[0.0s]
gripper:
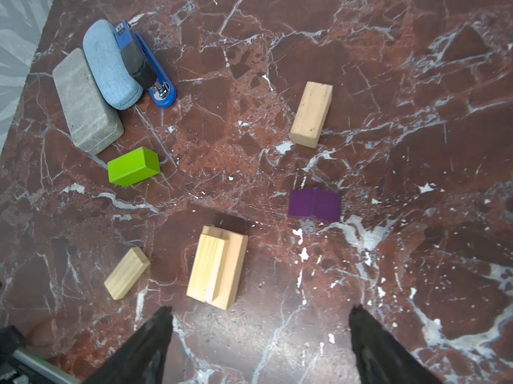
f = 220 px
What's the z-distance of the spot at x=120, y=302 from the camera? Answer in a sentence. Along the camera's viewing axis, the spot at x=120, y=302 is 298 mm out.
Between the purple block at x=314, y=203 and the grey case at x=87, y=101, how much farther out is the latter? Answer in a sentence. The grey case at x=87, y=101 is more remote from the camera than the purple block at x=314, y=203 by 110 mm.
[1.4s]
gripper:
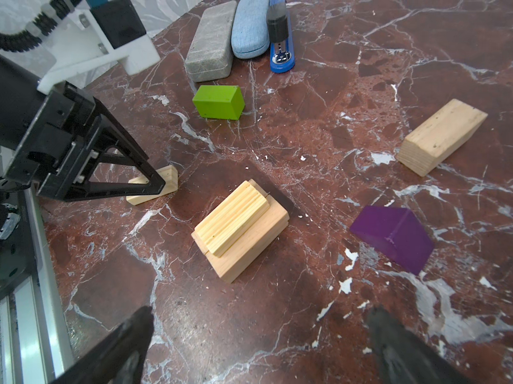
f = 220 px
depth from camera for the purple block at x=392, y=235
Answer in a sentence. From where the picture was taken, the purple block at x=392, y=235 is about 155 mm away.
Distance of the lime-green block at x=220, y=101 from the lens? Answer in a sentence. The estimated depth of the lime-green block at x=220, y=101 from the camera is 279 mm.
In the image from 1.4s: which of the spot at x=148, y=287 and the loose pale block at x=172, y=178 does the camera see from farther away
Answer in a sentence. Depth comparison of the spot at x=148, y=287 and the loose pale block at x=172, y=178: the farther is the loose pale block at x=172, y=178.
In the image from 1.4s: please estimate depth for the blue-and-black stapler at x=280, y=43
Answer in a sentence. The distance from the camera to the blue-and-black stapler at x=280, y=43 is 301 mm.
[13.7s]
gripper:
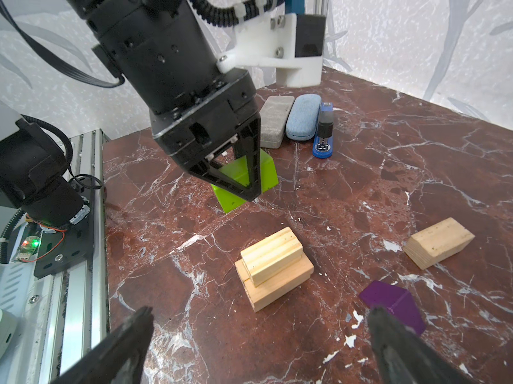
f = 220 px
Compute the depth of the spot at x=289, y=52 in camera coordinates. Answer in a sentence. The picture puts the spot at x=289, y=52 at a depth of 162 mm.
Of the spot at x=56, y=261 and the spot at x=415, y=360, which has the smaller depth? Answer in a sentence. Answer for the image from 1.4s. Between the spot at x=56, y=261 and the spot at x=415, y=360, the one more in the foreground is the spot at x=415, y=360.
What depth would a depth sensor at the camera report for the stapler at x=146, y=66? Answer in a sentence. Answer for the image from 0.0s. As far as I can tell, the stapler at x=146, y=66 is 284 mm from the camera.
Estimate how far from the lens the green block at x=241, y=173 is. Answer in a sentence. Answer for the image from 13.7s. The scene depth at the green block at x=241, y=173 is 196 mm.
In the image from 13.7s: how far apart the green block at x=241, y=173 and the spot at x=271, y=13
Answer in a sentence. In the real scene, the green block at x=241, y=173 and the spot at x=271, y=13 are separated by 114 mm, point to point.
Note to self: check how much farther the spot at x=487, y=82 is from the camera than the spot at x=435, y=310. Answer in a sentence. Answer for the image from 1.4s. Seen from the camera, the spot at x=487, y=82 lies further off than the spot at x=435, y=310 by about 74 mm.
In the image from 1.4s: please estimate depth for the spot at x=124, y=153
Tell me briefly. The spot at x=124, y=153 sits 185 mm from the camera.
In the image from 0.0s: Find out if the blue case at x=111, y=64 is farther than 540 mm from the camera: No
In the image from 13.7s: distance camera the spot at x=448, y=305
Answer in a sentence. The camera sees the spot at x=448, y=305 at a depth of 225 mm.
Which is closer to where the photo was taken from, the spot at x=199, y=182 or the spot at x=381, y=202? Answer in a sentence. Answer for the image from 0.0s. Looking at the spot at x=199, y=182 and the spot at x=381, y=202, what sits nearer the lens is the spot at x=381, y=202.
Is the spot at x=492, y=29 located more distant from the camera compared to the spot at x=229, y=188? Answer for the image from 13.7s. Yes
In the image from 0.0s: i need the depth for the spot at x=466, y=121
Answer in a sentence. Seen from the camera, the spot at x=466, y=121 lies at a depth of 226 mm.
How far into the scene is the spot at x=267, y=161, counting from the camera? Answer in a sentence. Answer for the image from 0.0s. The distance between the lens and the spot at x=267, y=161 is 277 mm.
